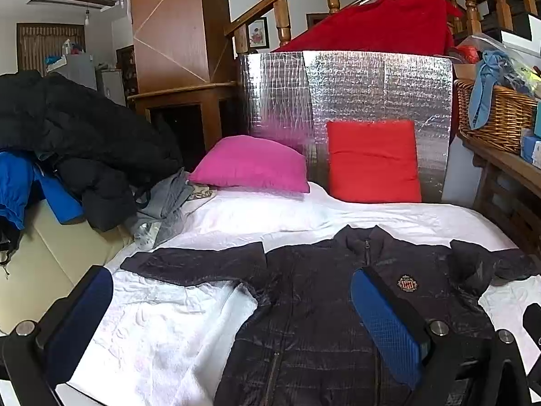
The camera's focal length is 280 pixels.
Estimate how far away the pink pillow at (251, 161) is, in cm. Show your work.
Real size: about 35.5 cm
Opposite edges: (203, 158), (305, 166)
Apparent size = sqrt((305 - 203)^2 + (166 - 158)^2) = 102 px
Distance = focal length * real size / apparent size = 280 * 35.5 / 102 = 97.5 cm
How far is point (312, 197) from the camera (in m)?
0.893
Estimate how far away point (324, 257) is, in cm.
63.4
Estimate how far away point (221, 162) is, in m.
0.912
